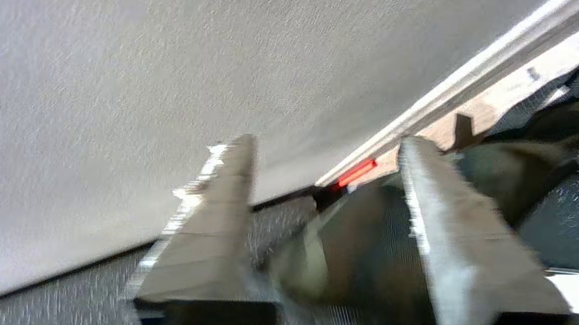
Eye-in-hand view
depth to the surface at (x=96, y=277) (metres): 0.594
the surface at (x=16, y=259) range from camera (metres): 0.389
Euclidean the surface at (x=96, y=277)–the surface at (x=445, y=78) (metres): 0.644
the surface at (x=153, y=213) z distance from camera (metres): 0.435
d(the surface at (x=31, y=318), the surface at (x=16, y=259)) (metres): 0.234
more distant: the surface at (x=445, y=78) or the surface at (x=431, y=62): surface at (x=445, y=78)
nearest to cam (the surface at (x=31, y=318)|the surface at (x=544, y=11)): surface at (x=544, y=11)
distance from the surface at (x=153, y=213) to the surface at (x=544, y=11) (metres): 0.458
